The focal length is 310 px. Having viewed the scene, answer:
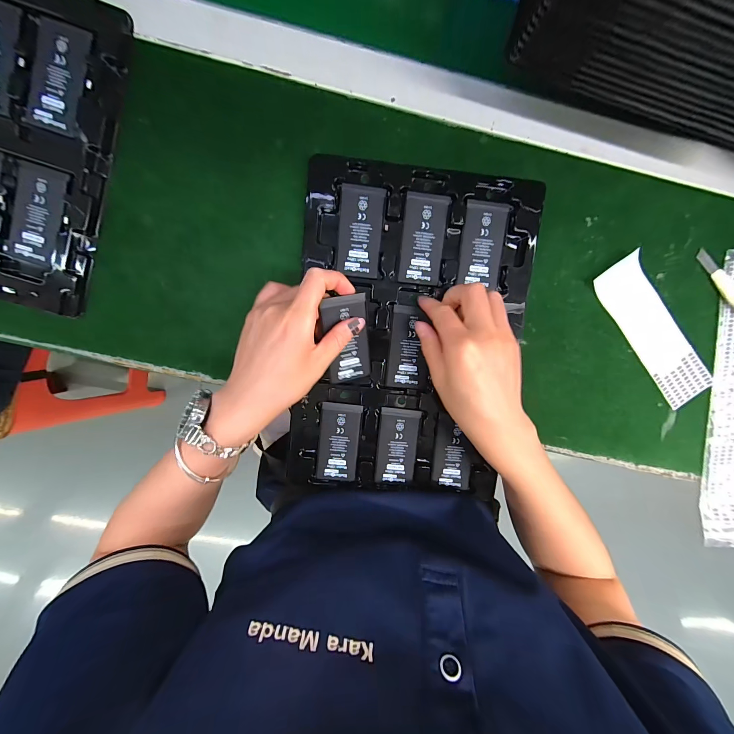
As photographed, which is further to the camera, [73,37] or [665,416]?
[665,416]

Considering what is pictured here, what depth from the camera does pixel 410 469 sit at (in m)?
0.343

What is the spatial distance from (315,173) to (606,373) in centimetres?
37.2

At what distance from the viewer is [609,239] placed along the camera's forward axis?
1.049 feet

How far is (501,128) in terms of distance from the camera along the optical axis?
0.986 ft

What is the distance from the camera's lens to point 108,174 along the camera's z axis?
11.68 inches

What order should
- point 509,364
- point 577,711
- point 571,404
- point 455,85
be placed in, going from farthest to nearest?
1. point 571,404
2. point 455,85
3. point 509,364
4. point 577,711

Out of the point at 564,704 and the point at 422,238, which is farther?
the point at 422,238

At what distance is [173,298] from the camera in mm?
315

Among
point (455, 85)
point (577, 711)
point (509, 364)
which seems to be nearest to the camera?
point (577, 711)

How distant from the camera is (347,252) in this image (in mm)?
309

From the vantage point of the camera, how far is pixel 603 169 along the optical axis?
304mm

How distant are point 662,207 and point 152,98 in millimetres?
505

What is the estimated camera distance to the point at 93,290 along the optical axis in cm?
31.0

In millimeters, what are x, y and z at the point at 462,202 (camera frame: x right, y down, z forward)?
(93, -161, 303)

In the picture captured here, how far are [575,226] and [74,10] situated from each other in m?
0.492

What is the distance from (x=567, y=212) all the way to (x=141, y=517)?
50.3 centimetres

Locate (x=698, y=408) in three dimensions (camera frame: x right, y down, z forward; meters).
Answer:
(0.375, 0.047, 0.352)

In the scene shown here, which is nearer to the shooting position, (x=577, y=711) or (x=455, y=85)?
(x=577, y=711)

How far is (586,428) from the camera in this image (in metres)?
0.350

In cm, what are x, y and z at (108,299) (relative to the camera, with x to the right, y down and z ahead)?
(-25.9, -6.8, 31.2)

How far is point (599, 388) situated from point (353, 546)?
31.0 centimetres

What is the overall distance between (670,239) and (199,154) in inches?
18.86
